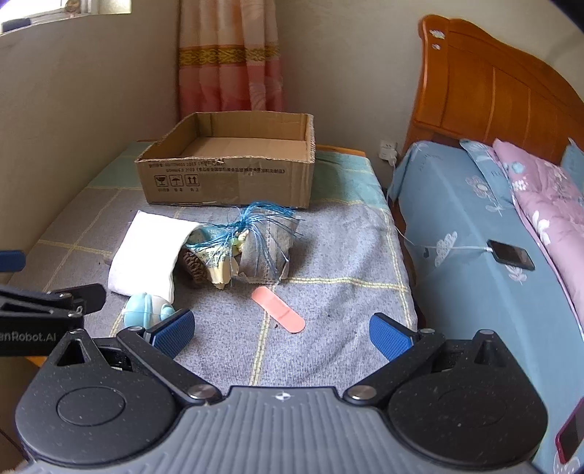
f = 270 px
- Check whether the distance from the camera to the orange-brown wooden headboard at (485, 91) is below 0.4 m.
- No
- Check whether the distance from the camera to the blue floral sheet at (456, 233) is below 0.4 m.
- No
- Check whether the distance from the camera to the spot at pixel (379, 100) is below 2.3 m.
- Yes
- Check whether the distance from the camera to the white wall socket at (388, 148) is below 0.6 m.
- No
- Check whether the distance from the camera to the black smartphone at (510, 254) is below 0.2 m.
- No
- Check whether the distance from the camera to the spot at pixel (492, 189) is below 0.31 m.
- No
